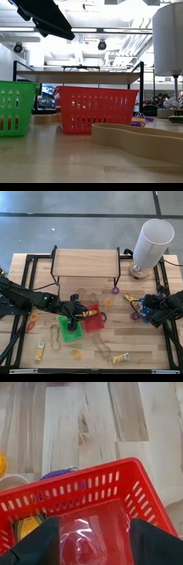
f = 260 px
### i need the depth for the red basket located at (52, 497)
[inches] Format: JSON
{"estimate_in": 9.8}

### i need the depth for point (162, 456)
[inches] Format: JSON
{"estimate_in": 12.6}

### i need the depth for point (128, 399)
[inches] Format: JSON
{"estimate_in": 14.5}

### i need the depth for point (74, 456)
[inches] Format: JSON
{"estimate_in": 12.5}

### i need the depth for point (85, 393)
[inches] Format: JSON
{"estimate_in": 14.7}

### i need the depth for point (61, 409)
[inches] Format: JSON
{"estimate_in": 14.0}

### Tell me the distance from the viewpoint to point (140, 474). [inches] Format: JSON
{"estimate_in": 9.5}

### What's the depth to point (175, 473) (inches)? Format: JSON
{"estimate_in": 12.2}

